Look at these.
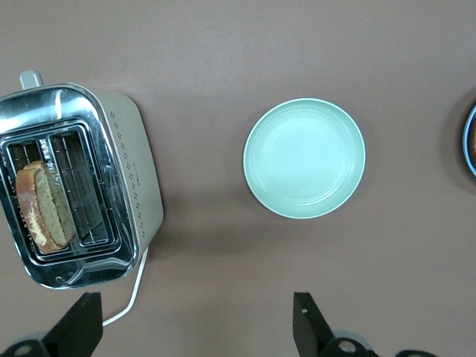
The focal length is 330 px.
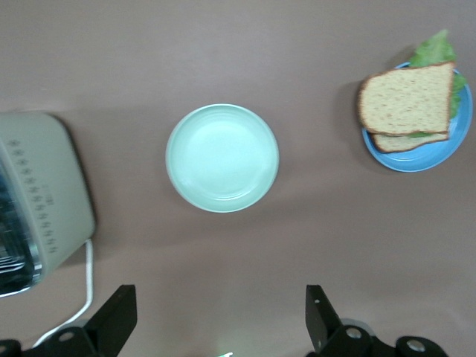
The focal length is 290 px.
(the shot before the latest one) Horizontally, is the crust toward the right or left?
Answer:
Left.
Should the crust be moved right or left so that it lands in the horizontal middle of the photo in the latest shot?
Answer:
Left.
